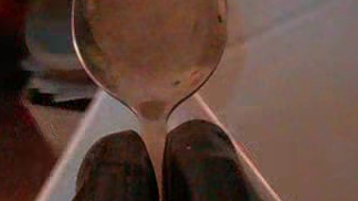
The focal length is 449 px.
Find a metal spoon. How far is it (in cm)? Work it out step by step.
Position in the image: (149, 24)
Endpoints: (74, 43), (225, 43)
Size in the image = 225 - 74 = 151 px
True size ≈ 4.1 cm
Distance from the camera = focal length · true size / size in the image = 449 · 4.1 / 151 = 12.2 cm
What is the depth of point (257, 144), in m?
0.151
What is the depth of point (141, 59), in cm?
12.1
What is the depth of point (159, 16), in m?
0.122
